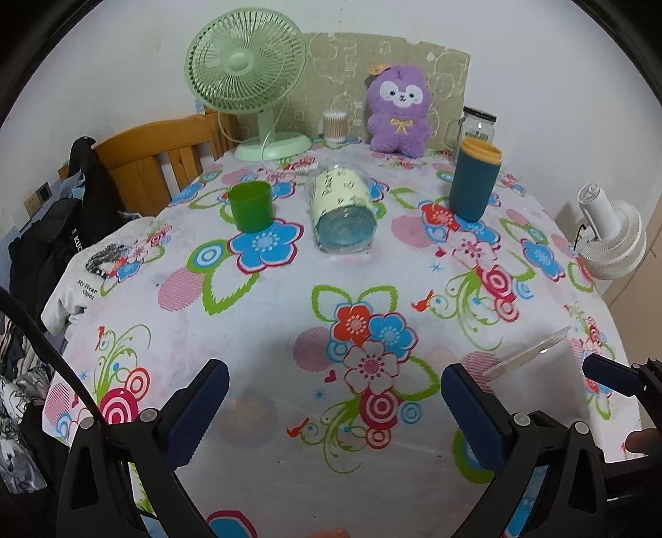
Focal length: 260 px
Question: Depth estimate for the wooden chair at (153,139), please. [mm] Roughly is fine. Spell it out.
Answer: Five hundred thirteen millimetres

Question: Measured from the camera, is the green cup at (251,205) farther than the purple plush at (399,110)? (Y/N)
Answer: N

Question: Judging by depth only, is the surface at (271,211) nearer to the viewer than the surface at (402,151)? (Y/N)
Answer: Y

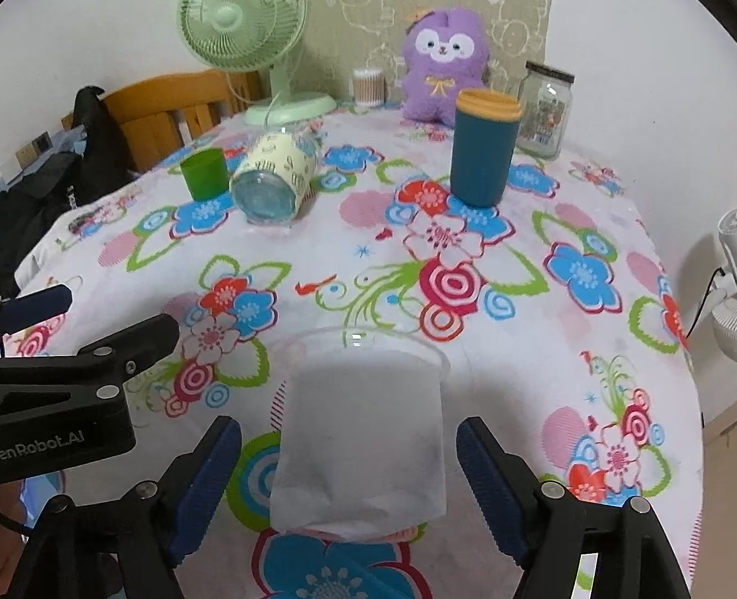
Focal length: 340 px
Question: Depth estimate for the flowered tablecloth at (540,311), please. [mm] Roughly is fine. Spell it out.
Answer: Two hundred twenty millimetres

Question: Measured from the camera, is the surface at (373,178) farther than the surface at (381,99)? (Y/N)
Answer: N

Question: Judging by depth only, is the surface at (161,228) nearer to the viewer than the surface at (508,442)? (Y/N)
Answer: N

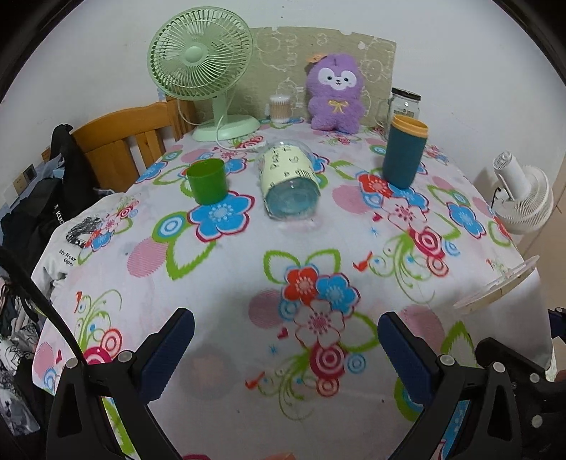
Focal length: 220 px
Question: Depth estimate for the small green cup at (207,181), please. [mm] Roughly is fine. Spell it out.
Answer: Two hundred fifty-eight millimetres

Question: Measured from the camera, is the table at (246,269) farther than the surface at (193,192)? (Y/N)
Answer: N

Question: Judging by depth only, is the purple plush toy at (336,94) nearer to the viewer than the green fan at (204,70)? (Y/N)
Answer: N

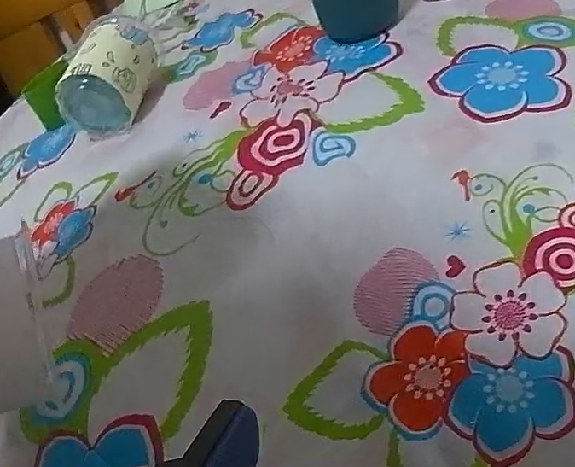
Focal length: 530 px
Question: Depth estimate for the floral tablecloth at (516,167), please. [mm] Roughly is fine. Spell it out.
Answer: Two hundred fifteen millimetres

Question: Measured from the camera, is the surface at (5,287) farther than the surface at (553,103)? (Y/N)
Answer: N

Question: Judging by depth only, is the surface at (78,113) nearer to the viewer than the surface at (152,9)? (Y/N)
Answer: Y

